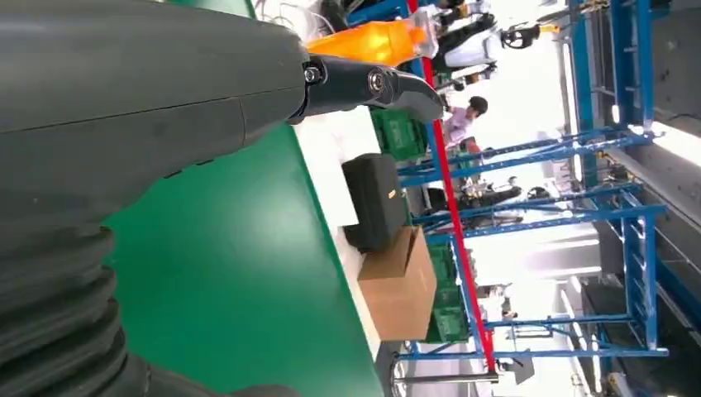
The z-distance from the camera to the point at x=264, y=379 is 478 mm.
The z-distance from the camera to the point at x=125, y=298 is 308 mm.
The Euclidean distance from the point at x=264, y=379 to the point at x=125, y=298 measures 244 mm.
